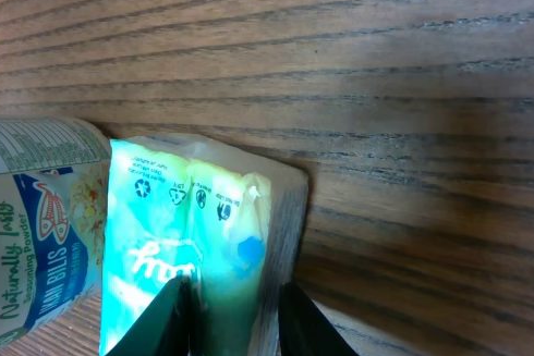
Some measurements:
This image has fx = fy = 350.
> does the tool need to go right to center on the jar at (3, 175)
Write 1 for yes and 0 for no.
0
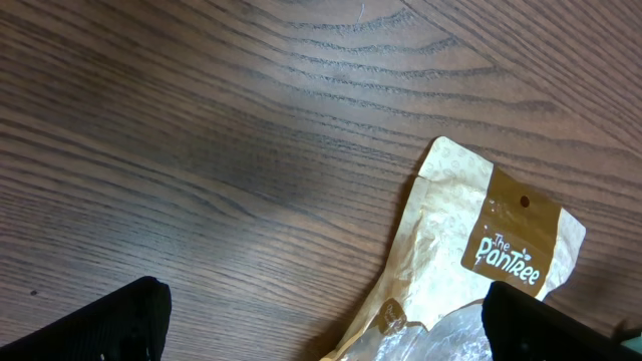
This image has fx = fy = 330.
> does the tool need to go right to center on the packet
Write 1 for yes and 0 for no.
1
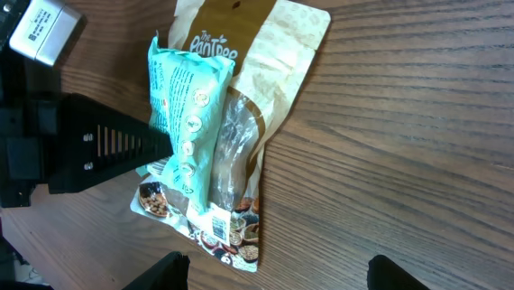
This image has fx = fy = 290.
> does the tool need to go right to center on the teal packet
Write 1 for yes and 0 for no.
0
